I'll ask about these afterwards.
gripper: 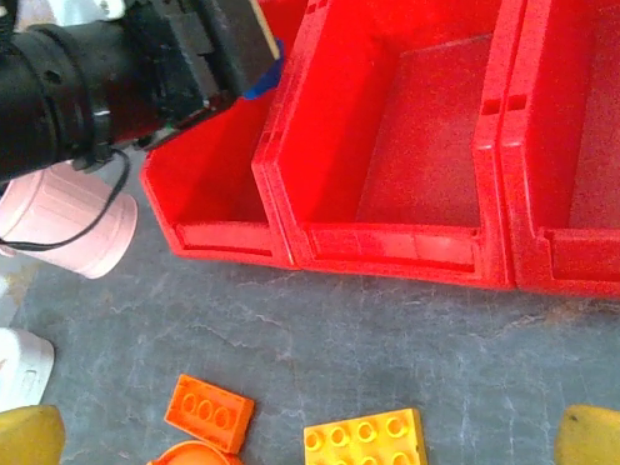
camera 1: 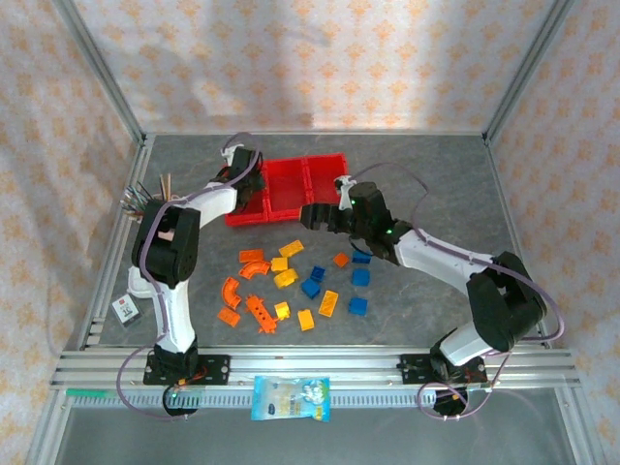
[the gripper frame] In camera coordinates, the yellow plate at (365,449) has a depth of 235 mm.
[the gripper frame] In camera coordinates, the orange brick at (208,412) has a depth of 306 mm.
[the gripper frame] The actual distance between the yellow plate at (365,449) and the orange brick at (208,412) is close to 116 mm.
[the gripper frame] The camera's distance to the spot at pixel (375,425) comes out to 237 mm.
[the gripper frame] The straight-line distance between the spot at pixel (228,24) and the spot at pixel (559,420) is 231 mm.
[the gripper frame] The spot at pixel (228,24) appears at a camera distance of 235 mm.
